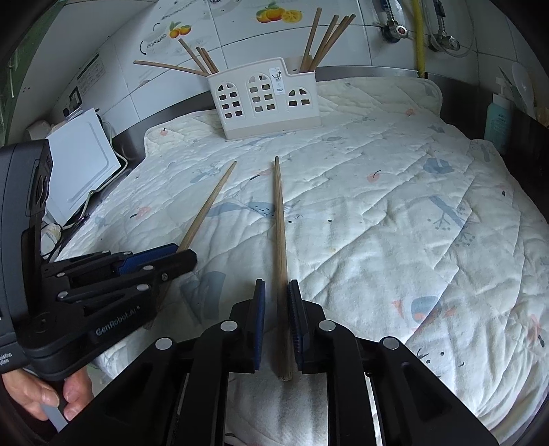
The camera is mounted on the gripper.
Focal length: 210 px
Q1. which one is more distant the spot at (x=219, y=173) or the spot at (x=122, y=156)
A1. the spot at (x=122, y=156)

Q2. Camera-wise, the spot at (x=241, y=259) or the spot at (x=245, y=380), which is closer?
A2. the spot at (x=245, y=380)

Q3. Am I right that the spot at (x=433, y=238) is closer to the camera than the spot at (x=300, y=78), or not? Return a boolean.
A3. true

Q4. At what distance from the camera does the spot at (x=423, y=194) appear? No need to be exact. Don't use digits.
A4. sixteen centimetres

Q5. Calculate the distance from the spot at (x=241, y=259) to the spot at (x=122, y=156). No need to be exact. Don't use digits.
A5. seventy-two centimetres

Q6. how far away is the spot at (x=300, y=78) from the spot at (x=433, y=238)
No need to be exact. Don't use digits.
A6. thirty-two centimetres

